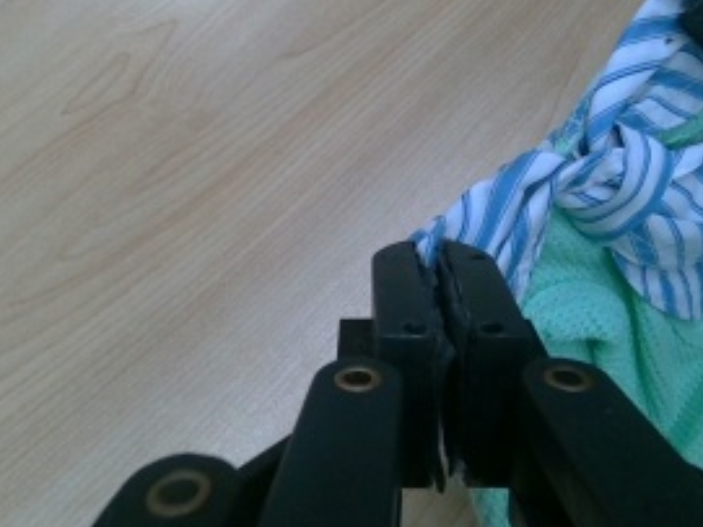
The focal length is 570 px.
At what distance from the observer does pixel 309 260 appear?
0.201 meters

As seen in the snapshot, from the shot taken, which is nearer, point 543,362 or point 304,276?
point 543,362

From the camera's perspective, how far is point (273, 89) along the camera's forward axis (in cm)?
22.7

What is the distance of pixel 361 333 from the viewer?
93 mm

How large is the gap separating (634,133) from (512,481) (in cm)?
8.2

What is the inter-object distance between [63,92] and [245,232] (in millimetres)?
98

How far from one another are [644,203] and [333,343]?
0.347 feet

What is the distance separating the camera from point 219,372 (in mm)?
186

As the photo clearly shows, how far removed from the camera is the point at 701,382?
0.178 metres

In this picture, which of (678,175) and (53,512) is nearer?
(678,175)

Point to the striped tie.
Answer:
(629, 185)

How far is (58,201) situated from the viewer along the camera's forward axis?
0.684ft

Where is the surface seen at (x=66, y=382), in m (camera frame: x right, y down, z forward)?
(-0.092, 0.039, 0.185)

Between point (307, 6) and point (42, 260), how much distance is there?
148mm

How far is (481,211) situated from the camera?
0.331 ft

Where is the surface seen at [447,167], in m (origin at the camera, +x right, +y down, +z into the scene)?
(0.037, -0.037, 0.214)

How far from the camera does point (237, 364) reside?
0.614 ft

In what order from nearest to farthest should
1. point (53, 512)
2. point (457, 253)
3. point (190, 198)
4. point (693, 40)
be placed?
point (457, 253), point (693, 40), point (53, 512), point (190, 198)
